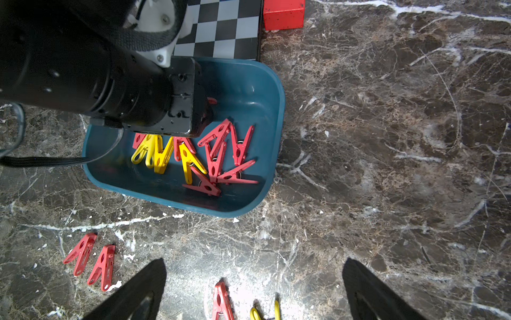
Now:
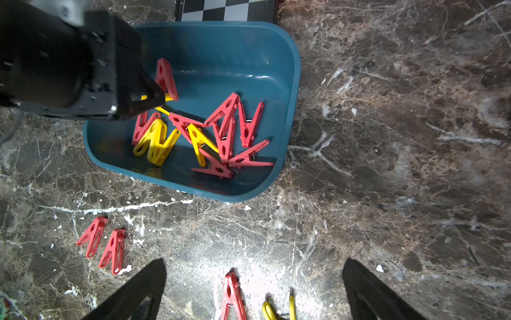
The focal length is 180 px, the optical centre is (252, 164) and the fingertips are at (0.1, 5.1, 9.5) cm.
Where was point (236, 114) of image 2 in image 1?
[227, 138]
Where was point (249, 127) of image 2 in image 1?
[241, 148]
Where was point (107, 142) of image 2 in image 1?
[103, 160]
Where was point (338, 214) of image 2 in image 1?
[316, 223]
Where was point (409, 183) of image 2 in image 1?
[373, 194]
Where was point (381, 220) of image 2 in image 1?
[352, 227]
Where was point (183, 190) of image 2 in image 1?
[176, 206]
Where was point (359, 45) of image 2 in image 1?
[329, 77]
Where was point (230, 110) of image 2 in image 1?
[222, 134]
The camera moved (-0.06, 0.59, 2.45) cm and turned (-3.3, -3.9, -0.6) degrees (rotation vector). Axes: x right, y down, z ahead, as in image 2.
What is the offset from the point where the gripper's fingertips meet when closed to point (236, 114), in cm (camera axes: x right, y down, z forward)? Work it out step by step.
Same point in image 1: (227, 138)
Lens distortion: small, but non-square pixels can throw off triangulation
Depth by eye ≈ 24.0 cm
Right of the camera ≈ -2.2 cm
Down from the camera ≈ -6.1 cm
Offset = (right, down, depth) − fingertips = (-2.2, -6.1, 24.0) − (0.1, 5.1, 9.5) = (-2.3, -11.2, 14.5) cm
Is that point where the fingertips would close? no
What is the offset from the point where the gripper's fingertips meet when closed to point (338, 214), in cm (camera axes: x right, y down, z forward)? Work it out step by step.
Same point in image 1: (316, 223)
Lens distortion: small
With the camera's turn undone = (316, 223) rotated by (3.3, 3.9, 0.6) degrees = (328, 214)
Shift in x = 328 − 338 = -10 px
Pixels from centre = 328 − 252 = 76 px
Depth = (focal length × move right − pixels from centre × move ahead) / shift = (180 × (-0.06) − 76 × 2.45) / (-10) = (-10.8 − 186.2) / (-10) = -197 / (-10) = 19.7 cm
Right of the camera ≈ 9.4 cm
Down from the camera ≈ 5.1 cm
Offset = (right, down, depth) − fingertips = (9.4, 5.1, 19.7) − (0.1, 5.1, 9.5) = (9.3, 0.0, 10.2) cm
Is that point where the fingertips would close? no
